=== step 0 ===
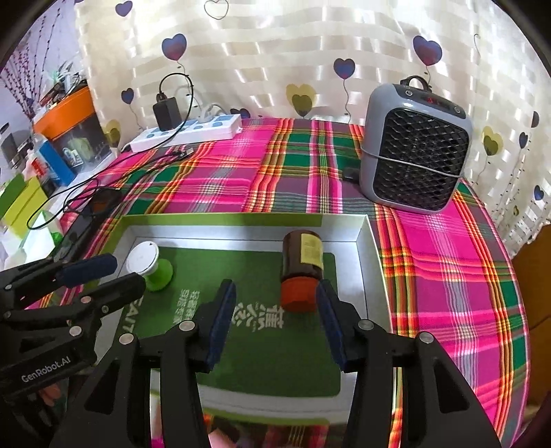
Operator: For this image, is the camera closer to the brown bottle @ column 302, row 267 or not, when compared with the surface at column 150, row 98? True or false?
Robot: true
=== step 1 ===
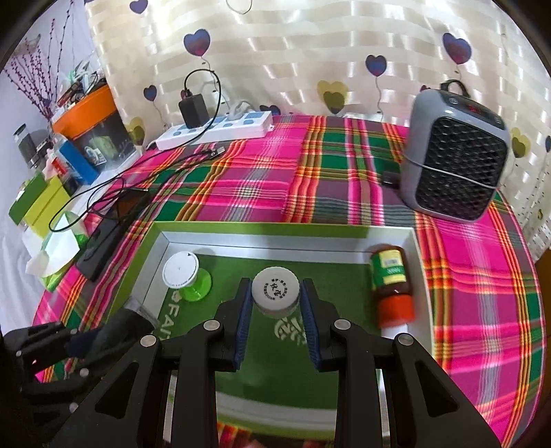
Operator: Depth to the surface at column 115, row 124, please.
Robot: 35.4cm
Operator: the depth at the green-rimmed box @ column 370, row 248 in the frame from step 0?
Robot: 14.8cm
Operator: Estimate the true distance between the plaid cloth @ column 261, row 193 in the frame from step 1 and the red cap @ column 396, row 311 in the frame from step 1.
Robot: 18.7cm
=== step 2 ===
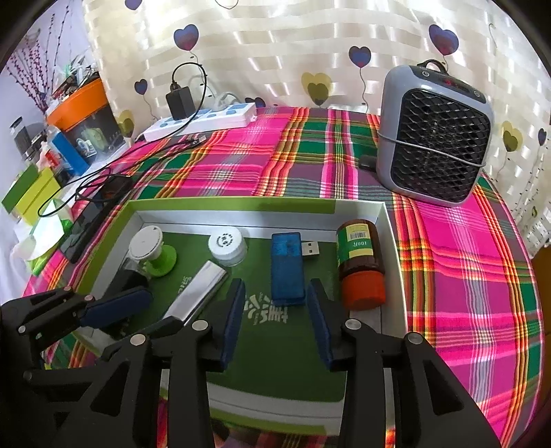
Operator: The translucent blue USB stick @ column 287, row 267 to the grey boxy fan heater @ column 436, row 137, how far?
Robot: 16.5cm
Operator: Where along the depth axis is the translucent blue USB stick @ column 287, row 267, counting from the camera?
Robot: 14.0cm
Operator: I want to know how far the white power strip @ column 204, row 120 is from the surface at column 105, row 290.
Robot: 32.7cm
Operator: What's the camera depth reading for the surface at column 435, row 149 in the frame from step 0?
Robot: 14.3cm
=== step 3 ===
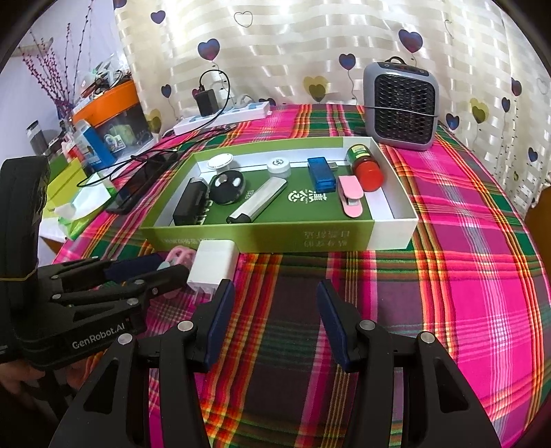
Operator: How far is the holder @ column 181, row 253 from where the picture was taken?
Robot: 16.6cm
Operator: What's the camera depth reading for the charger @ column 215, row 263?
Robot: 15.5cm
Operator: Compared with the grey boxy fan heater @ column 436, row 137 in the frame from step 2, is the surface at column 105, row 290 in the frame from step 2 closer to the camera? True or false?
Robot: false
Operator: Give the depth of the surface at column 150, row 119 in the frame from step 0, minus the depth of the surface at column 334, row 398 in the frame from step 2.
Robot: 34.9cm
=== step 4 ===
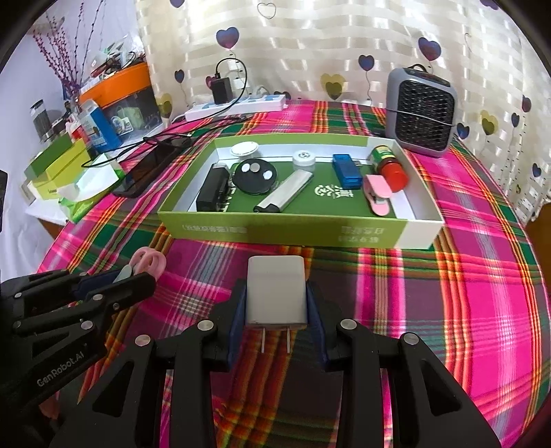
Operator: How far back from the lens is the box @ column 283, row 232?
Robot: 16.1cm
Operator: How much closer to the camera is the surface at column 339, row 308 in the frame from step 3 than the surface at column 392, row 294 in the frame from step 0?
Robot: 6.1cm
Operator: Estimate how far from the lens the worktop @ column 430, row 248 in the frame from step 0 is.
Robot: 17.4cm
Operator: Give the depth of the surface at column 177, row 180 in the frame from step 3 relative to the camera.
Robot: 23.6cm
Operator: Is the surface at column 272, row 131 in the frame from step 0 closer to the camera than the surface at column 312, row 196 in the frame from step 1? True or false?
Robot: false
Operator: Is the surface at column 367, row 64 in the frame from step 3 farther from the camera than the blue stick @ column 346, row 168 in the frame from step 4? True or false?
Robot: true
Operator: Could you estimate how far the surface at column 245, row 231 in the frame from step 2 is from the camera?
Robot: 18.2cm
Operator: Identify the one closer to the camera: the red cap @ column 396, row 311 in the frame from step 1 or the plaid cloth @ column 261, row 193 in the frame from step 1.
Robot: the red cap
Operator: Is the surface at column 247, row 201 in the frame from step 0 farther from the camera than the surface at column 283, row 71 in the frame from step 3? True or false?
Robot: false
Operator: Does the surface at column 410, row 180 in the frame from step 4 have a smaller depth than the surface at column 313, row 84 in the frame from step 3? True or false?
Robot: true
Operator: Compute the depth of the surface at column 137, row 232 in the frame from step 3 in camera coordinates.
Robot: 22.8cm
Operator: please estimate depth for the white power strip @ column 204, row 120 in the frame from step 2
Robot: 34.2cm
